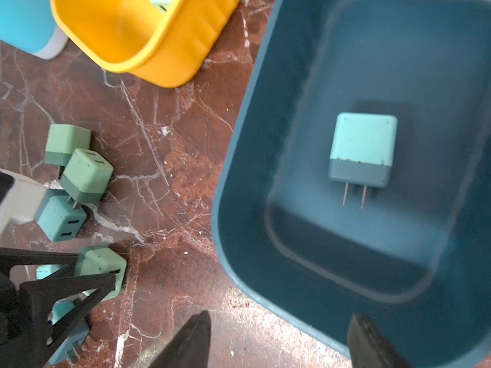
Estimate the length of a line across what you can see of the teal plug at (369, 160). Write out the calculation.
Real size ≈ 4.1 cm
Endpoints: (330, 155), (392, 163)
Size in pixels = √((392 - 330)² + (163 - 155)²) = 63 px
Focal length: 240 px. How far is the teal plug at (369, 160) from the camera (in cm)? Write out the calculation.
Depth = focal length × real size / size in pixels = 240 × 4.1 / 63 = 15.6 cm
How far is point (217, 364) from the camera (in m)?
0.229
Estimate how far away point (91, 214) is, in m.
0.295
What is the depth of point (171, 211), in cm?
25.6
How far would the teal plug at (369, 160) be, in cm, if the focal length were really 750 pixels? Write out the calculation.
Depth = focal length × real size / size in pixels = 750 × 4.1 / 63 = 48.8 cm
